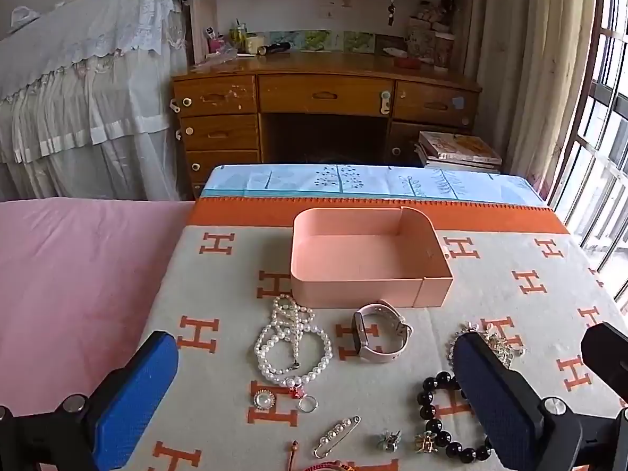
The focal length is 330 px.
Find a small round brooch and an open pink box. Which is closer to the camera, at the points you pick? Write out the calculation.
Small round brooch: pixel (264, 399), depth ≈ 27.9 cm
Open pink box: pixel (370, 263), depth ≈ 41.4 cm
Compare the depths: 27.9 < 41.4
Closer: small round brooch
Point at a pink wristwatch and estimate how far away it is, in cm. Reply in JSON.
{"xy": [380, 332], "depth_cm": 33.7}
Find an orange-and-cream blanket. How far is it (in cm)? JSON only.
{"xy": [500, 287], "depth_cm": 38.0}
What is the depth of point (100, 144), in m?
1.135
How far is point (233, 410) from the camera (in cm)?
27.1
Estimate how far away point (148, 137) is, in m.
1.165
